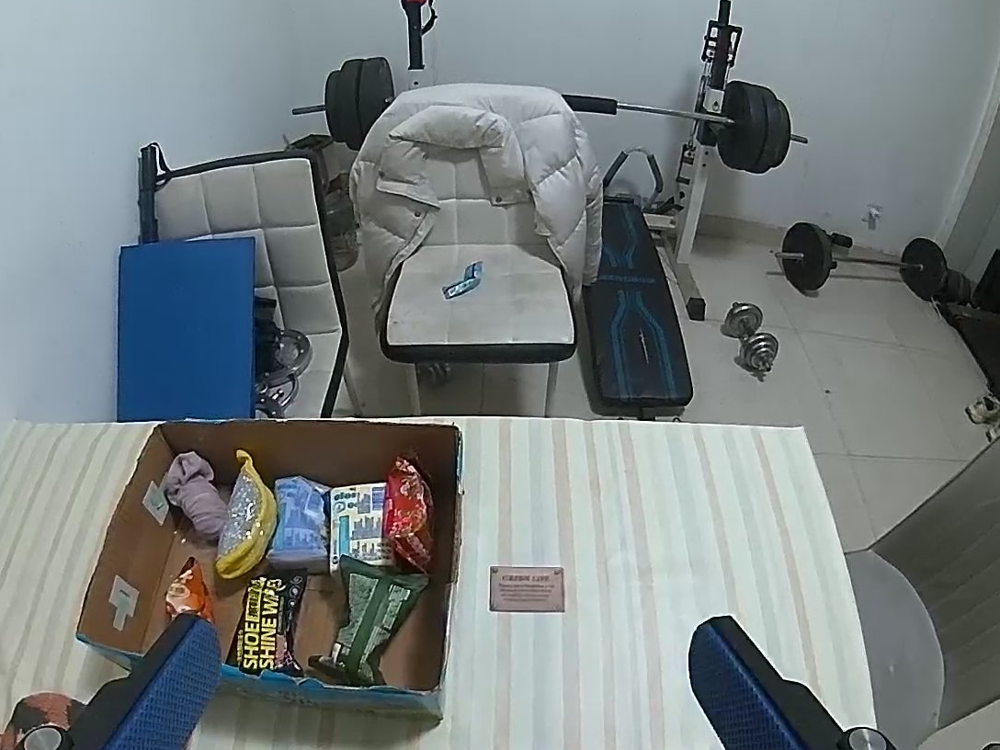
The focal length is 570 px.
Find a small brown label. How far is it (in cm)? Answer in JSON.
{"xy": [528, 588], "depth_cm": 54.0}
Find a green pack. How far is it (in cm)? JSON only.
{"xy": [377, 608], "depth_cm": 46.3}
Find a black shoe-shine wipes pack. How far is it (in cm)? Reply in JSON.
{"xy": [273, 623], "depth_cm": 49.3}
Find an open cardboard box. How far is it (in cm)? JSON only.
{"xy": [116, 568], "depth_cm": 47.3}
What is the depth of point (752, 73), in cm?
153.7
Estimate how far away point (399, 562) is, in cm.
50.9
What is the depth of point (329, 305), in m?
1.16
